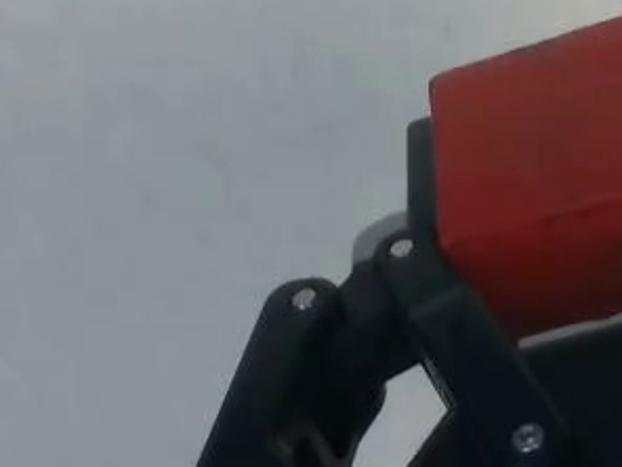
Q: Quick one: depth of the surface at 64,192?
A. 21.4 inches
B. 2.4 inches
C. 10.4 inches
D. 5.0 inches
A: A
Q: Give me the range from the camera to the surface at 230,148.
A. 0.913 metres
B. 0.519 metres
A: B
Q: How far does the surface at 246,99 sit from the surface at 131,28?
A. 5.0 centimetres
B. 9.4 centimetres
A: A
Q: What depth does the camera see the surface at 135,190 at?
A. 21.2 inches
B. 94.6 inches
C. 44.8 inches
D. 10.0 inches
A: A
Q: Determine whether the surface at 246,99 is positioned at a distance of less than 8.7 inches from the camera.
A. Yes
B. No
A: B
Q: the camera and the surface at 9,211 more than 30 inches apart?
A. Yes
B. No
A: B
